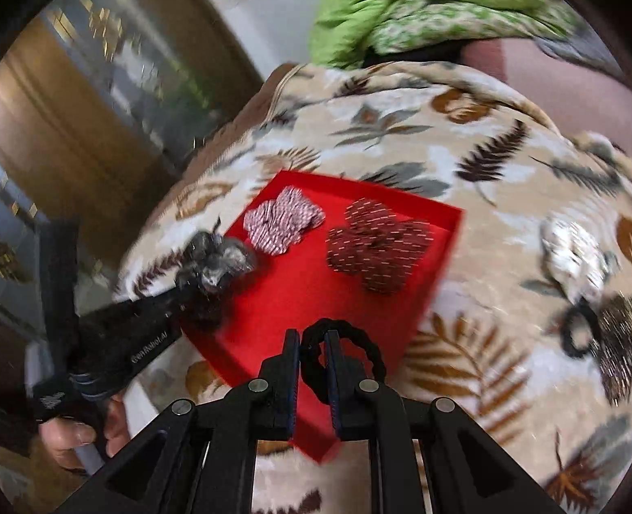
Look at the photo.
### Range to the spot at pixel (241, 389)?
3 inches

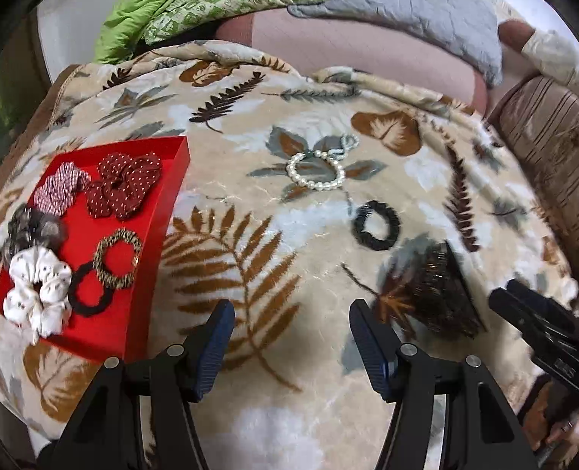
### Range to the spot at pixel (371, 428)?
5 inches

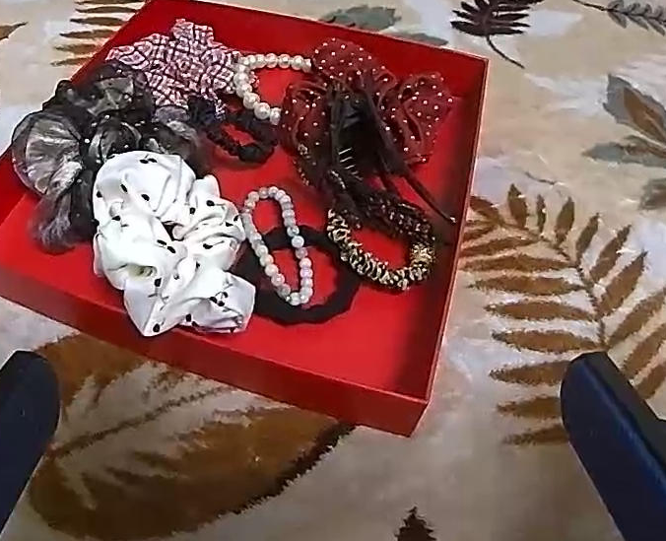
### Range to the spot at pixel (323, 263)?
11 inches

